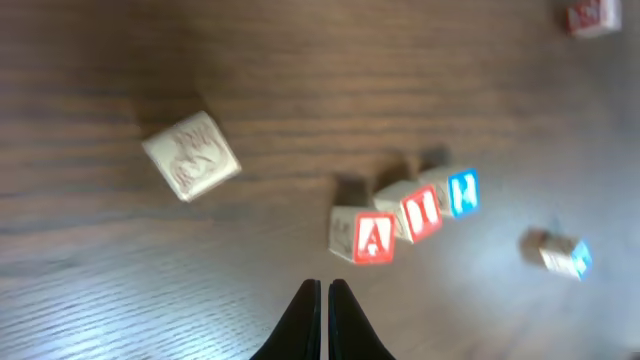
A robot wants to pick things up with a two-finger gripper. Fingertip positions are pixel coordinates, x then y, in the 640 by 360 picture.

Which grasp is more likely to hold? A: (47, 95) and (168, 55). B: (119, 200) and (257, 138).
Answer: B

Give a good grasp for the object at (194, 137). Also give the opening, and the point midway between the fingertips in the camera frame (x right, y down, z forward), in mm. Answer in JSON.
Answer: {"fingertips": [[138, 184], [233, 132]], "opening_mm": 53, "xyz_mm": [-68, -12, 165]}

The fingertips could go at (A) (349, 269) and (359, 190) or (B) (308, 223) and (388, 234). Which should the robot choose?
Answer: A

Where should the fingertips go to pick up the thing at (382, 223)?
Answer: [[339, 277], [363, 182]]

